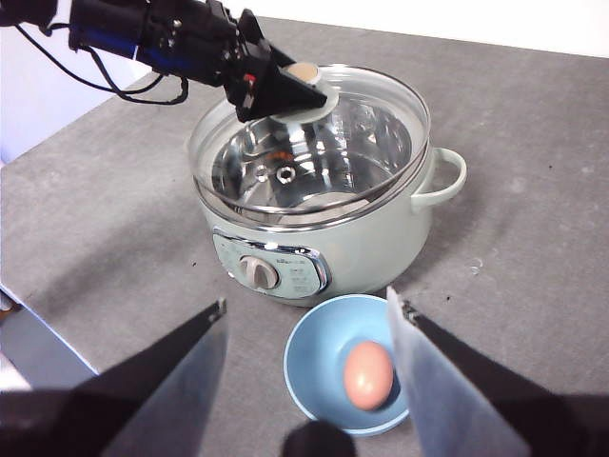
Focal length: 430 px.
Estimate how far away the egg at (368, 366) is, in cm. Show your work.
Actual size ≈ 5.6 cm
Endpoints: (368, 341), (368, 409)
Apparent size = 409 - 341 = 68 px
Distance = focal length · actual size / apparent size = 430 · 5.6 / 68 = 35.4 cm
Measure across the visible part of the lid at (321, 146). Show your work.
Actual size ≈ 23.2 cm
Endpoints: (198, 190), (427, 110)
Apparent size = √((427 - 198)² + (190 - 110)²) = 243 px
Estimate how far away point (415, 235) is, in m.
0.417
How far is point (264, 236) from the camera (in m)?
0.365
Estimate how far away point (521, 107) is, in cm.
62.7
